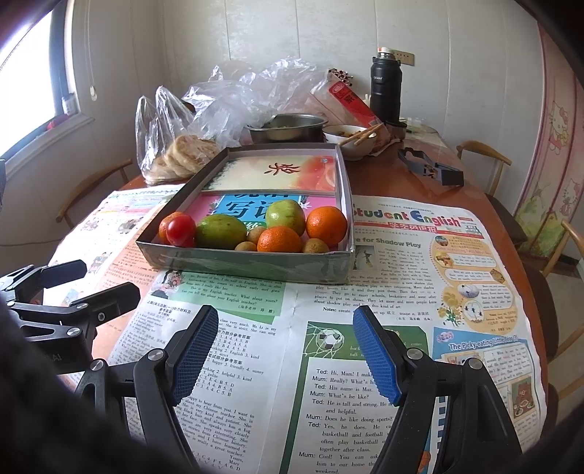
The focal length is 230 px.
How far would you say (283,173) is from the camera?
33.9cm

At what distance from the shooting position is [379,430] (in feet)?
0.339

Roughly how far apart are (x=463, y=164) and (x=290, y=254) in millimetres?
600

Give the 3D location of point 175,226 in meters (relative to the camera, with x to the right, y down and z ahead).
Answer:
(-0.101, -0.020, 0.185)

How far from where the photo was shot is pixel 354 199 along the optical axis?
307mm

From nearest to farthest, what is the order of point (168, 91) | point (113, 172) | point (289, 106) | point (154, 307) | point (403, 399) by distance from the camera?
point (403, 399) → point (154, 307) → point (168, 91) → point (289, 106) → point (113, 172)

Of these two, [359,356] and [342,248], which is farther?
[342,248]

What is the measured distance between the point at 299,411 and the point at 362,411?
0.043m

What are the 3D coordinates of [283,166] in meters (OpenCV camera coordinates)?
(-0.008, -0.139, 0.360)

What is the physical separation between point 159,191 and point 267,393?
0.408 meters

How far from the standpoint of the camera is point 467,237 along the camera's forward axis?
0.233 m

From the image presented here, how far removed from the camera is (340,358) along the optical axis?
0.488ft

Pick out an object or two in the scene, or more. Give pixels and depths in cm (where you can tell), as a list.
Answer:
- green apple [285, 217]: 20.8 cm
- shallow grey box [255, 264]: 19.4 cm
- black flask [385, 88]: 49.9 cm
- green mango [220, 232]: 20.2 cm
- metal bowl [288, 126]

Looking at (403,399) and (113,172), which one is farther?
(113,172)

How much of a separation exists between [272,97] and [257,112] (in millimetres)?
115

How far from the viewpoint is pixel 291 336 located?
16.7 centimetres

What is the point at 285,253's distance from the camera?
0.582ft

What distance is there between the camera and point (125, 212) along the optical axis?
1.144ft
